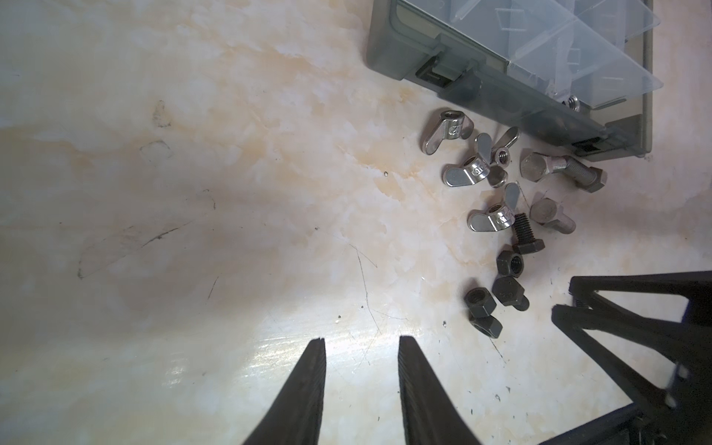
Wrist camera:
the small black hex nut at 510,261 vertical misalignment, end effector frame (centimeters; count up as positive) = -4.4
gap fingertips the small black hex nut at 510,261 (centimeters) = 18.0
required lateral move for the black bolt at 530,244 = right
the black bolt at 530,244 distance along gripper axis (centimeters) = 12.0
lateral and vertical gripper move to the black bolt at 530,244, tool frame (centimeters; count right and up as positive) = (15.1, -3.2)
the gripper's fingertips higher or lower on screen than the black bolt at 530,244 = lower
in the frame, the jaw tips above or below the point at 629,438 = above
